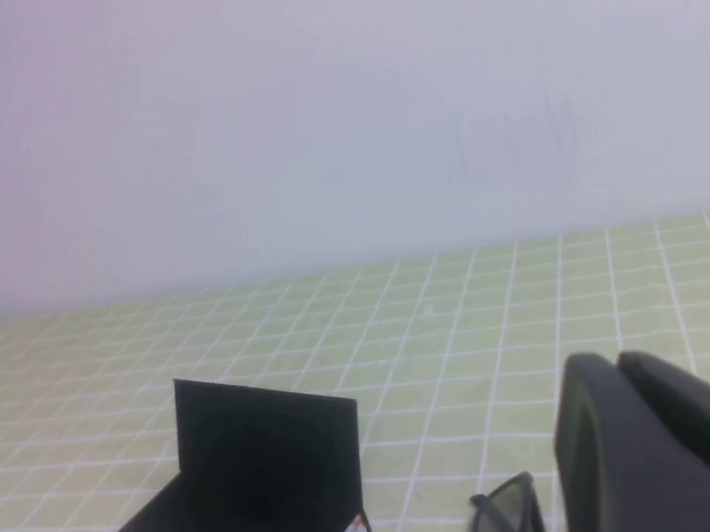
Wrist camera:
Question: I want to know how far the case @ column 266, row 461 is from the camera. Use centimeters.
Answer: 45.8 centimeters

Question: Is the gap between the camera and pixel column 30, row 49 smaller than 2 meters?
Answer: yes

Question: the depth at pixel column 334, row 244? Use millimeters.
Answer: 850 millimeters

